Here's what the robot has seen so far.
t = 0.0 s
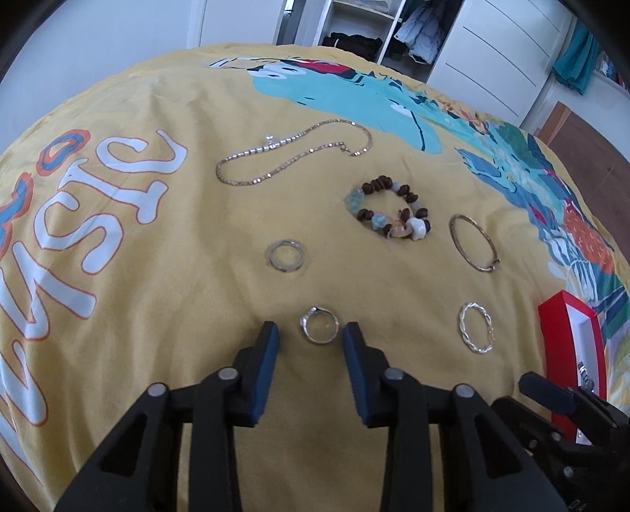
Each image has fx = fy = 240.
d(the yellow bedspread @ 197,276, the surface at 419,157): 26.8 centimeters
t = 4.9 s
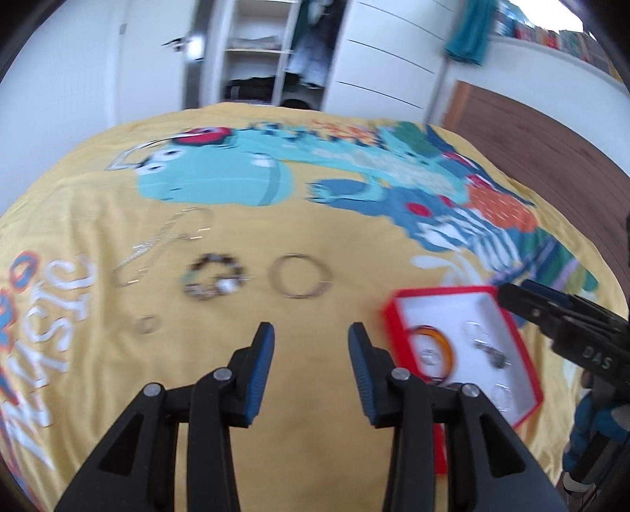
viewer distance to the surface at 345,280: 30.2 centimeters
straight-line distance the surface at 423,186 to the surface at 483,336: 43.6 centimeters
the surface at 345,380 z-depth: 21.0 centimeters
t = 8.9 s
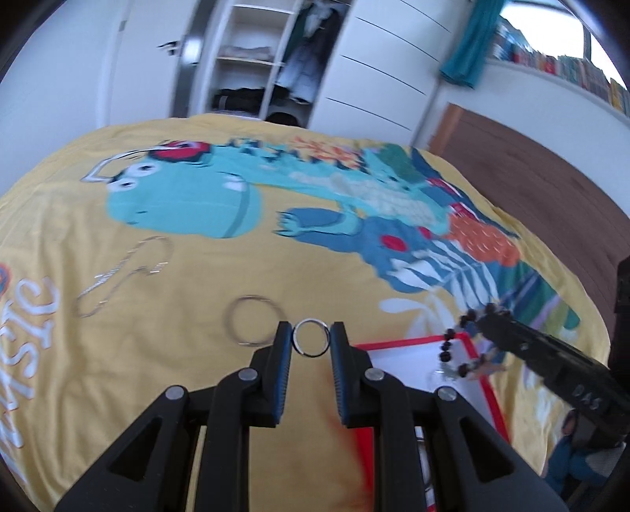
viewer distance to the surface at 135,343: 19.8 centimeters
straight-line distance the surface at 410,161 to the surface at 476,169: 43.1 centimeters
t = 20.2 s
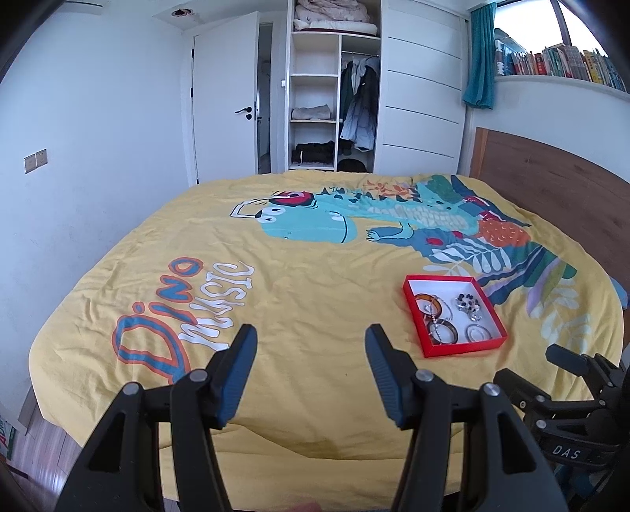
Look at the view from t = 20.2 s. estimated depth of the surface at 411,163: 164.4 centimeters
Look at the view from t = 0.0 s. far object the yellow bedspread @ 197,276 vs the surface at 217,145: the surface at 217,145
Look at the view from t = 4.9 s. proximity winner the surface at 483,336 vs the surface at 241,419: the surface at 241,419
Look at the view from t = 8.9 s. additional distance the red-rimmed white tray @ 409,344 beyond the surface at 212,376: 6.0 centimeters
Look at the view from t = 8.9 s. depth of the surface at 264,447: 17.0 centimeters
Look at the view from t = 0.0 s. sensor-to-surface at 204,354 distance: 9.4 centimeters
